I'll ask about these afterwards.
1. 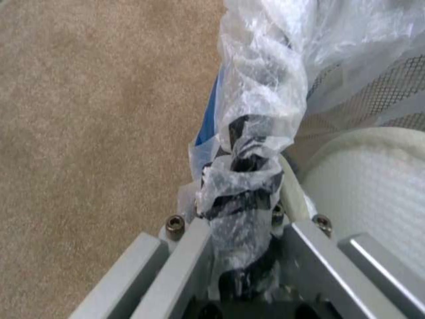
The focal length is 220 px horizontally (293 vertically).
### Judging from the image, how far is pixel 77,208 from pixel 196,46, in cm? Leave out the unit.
32.8

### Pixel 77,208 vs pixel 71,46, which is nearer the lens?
pixel 77,208

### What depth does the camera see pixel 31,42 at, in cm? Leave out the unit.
36.2

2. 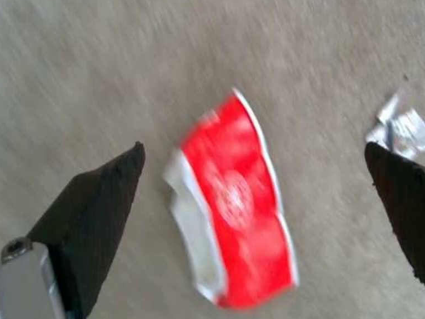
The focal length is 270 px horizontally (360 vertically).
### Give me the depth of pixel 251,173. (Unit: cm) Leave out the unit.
23.2

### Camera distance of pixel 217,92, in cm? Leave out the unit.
25.5

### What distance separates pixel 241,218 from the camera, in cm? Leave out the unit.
22.8

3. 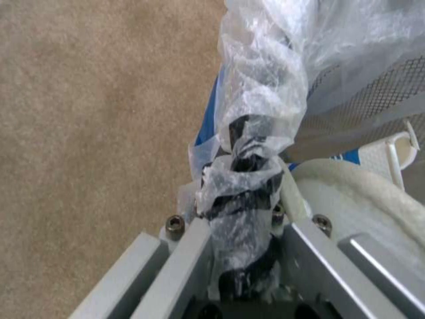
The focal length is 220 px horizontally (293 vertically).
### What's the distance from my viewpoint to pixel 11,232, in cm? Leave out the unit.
29.1

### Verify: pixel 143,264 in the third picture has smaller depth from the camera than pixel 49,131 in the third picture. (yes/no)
yes

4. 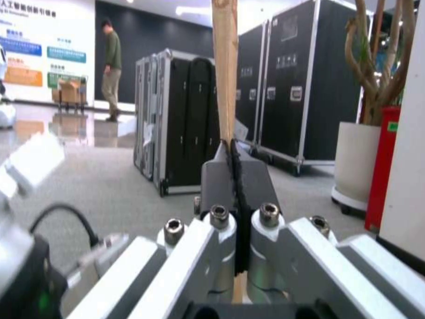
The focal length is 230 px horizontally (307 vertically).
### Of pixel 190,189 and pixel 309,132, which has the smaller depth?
pixel 190,189

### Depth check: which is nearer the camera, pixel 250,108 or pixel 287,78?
pixel 287,78

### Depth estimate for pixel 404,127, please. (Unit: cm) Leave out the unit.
106.9

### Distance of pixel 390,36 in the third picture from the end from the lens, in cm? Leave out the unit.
29.1

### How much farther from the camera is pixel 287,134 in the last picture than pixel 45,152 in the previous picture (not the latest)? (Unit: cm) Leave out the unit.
207.2

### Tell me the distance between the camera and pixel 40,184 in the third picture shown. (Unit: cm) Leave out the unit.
32.0

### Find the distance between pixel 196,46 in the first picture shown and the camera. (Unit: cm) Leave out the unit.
46.7

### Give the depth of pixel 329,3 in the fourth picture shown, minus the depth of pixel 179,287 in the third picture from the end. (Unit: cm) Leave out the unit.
185.5

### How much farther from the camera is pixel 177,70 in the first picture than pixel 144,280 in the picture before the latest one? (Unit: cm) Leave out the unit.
35.2

